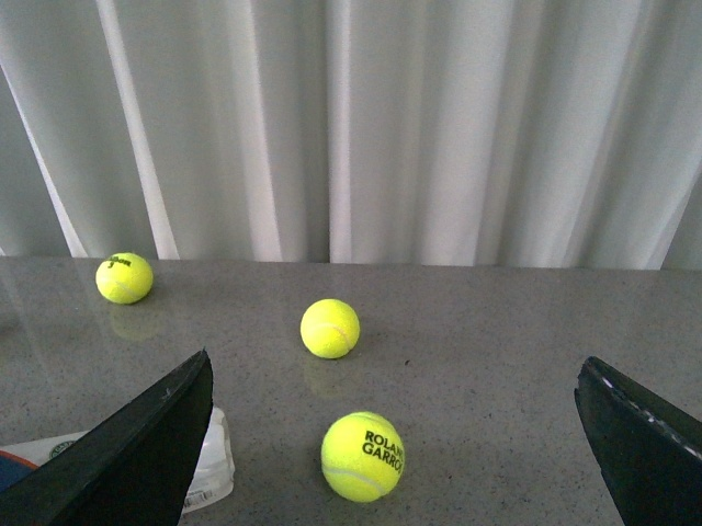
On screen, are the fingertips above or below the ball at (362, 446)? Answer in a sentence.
The fingertips appear above the ball at (362, 446) in the photo.
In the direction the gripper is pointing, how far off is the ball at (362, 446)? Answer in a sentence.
The forward distance from the fingertips along the tool axis to the ball at (362, 446) is 15 centimetres.
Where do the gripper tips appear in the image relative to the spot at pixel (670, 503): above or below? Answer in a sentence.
The gripper tips appear above the spot at pixel (670, 503) in the image.
